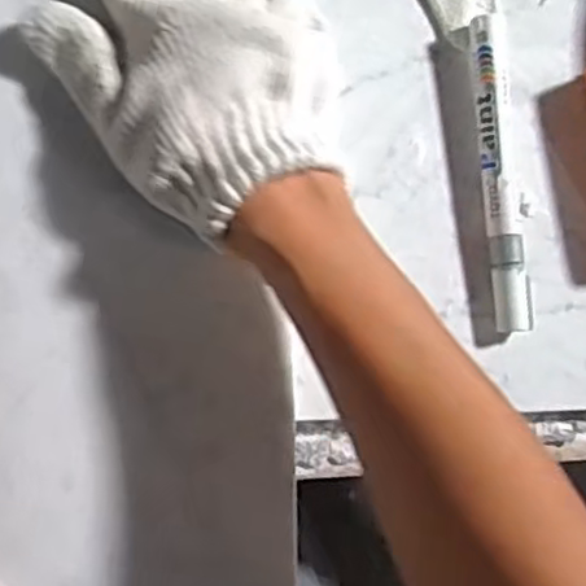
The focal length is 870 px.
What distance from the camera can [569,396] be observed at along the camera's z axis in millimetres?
418

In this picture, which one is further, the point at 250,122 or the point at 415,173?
the point at 415,173

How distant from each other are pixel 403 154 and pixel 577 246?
0.097 meters

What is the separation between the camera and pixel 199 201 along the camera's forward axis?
332 mm

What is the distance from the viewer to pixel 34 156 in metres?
0.356

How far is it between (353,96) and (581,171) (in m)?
0.120

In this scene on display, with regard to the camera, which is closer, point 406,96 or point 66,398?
point 66,398

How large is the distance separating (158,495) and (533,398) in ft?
0.590

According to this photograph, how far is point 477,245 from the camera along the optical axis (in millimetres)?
409

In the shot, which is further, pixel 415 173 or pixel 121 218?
pixel 415 173

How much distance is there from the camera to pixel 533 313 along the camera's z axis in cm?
41.1

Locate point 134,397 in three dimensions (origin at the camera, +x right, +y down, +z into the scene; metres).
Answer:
(-0.066, 0.043, 0.355)

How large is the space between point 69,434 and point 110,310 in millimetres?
54

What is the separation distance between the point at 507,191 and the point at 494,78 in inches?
2.05

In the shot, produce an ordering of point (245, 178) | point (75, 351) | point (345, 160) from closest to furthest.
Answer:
point (245, 178), point (75, 351), point (345, 160)

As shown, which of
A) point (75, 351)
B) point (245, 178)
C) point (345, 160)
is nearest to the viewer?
point (245, 178)

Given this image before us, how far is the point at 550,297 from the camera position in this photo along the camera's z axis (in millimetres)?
417

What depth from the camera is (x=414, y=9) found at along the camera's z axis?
0.421 meters

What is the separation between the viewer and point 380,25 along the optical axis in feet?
1.359

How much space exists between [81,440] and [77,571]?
5.3 centimetres

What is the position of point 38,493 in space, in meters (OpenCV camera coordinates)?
(-0.104, 0.082, 0.347)

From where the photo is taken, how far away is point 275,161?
32.4 centimetres

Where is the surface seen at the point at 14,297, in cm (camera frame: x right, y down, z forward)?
(-11.4, 0.2, 34.9)
